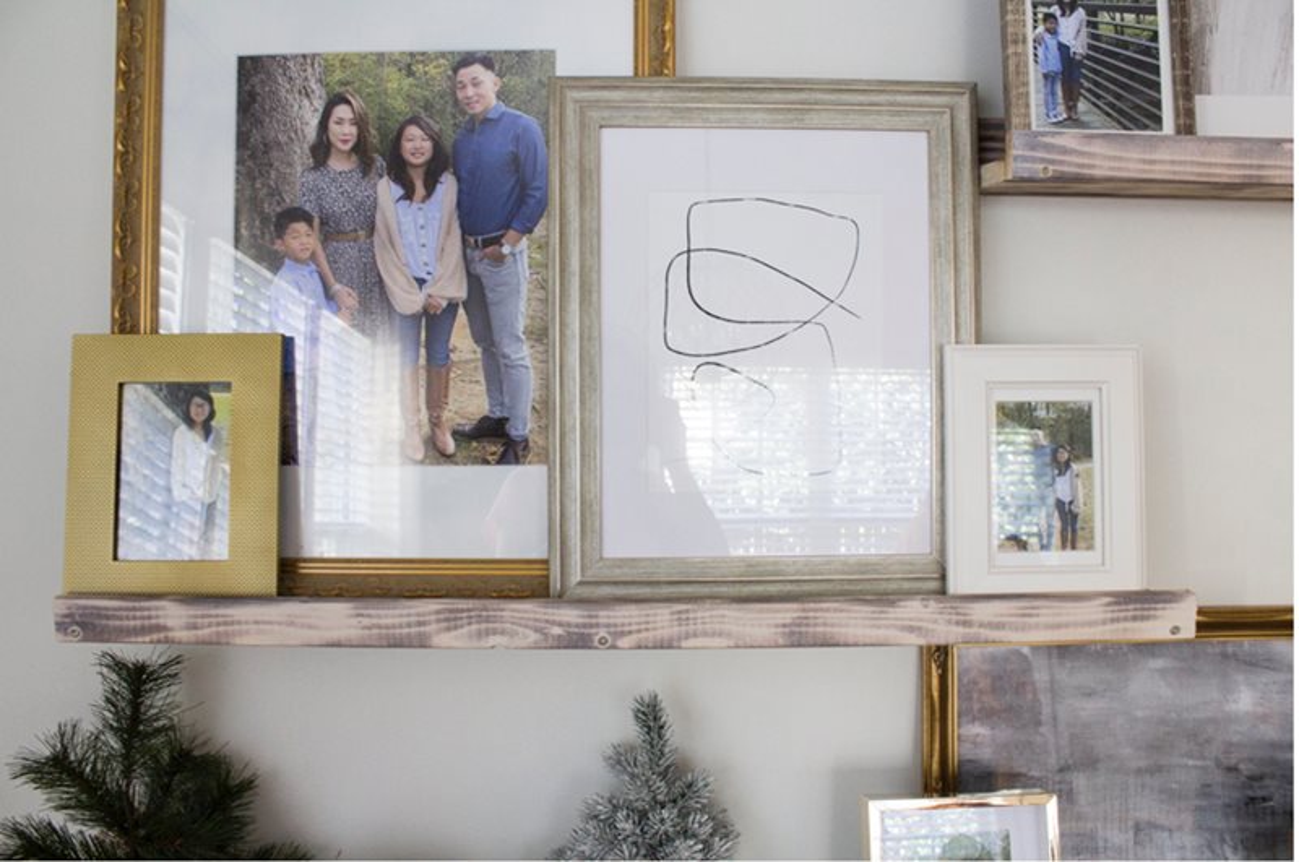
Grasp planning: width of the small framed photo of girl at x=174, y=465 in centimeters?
My estimate is 18 centimetres.
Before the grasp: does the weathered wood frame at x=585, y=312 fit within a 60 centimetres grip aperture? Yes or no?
Yes
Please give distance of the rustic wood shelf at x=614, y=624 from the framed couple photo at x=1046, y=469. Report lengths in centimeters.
roughly 39 centimetres
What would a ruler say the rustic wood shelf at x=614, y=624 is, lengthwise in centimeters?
around 94 centimetres
